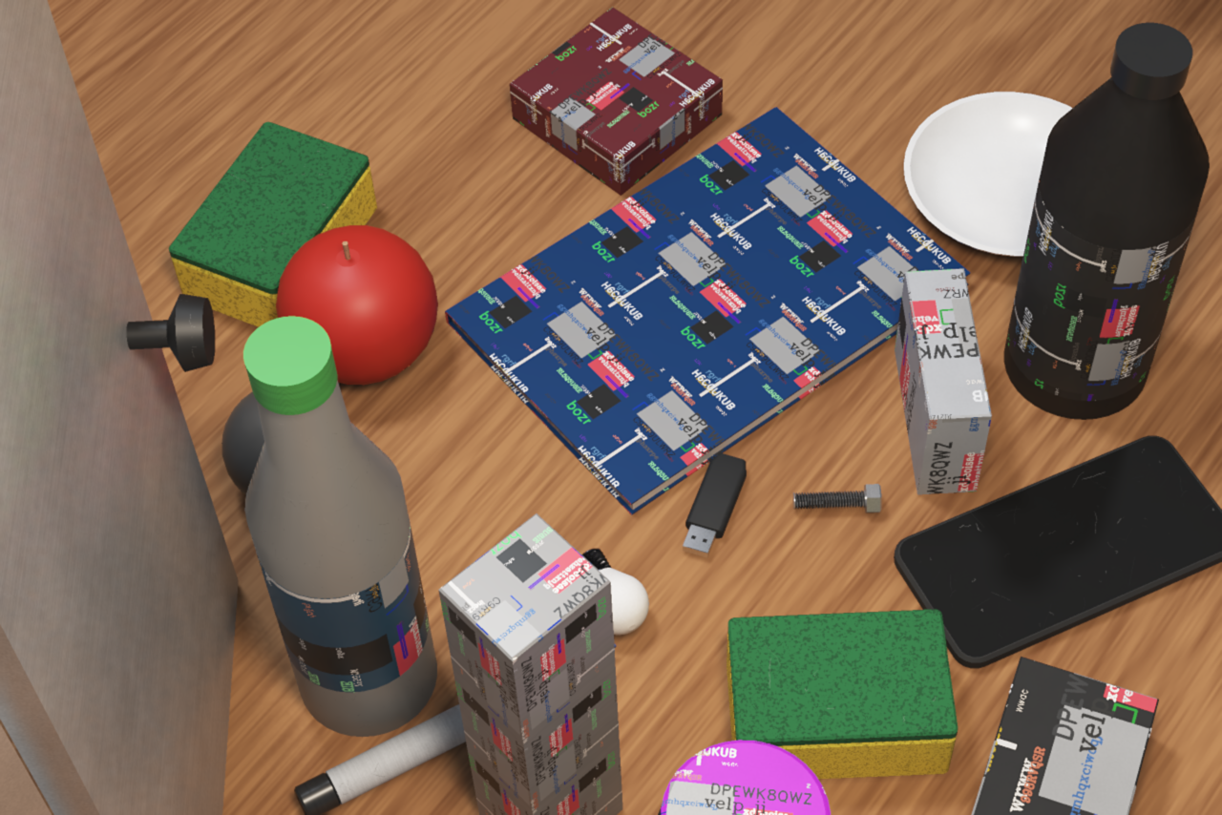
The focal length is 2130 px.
Operator: distance from the bottle seen at (x=334, y=542) to the bolt seen at (x=842, y=499)?
Robot: 0.266 m
Operator: Which is farther out, the plug seen at (x=714, y=503) or the bottle seen at (x=334, y=542)?
Robot: The plug
Operator: In terms of depth, which comes first from the camera: pixel (x=863, y=759) or pixel (x=659, y=163)?
Robot: Pixel (x=863, y=759)
